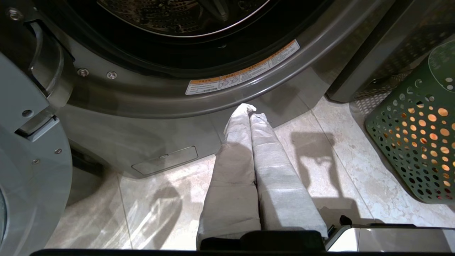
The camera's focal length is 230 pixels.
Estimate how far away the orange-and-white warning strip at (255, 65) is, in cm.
46.0
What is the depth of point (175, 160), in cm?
63.7
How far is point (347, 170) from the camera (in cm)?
72.7
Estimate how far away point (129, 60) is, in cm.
32.2
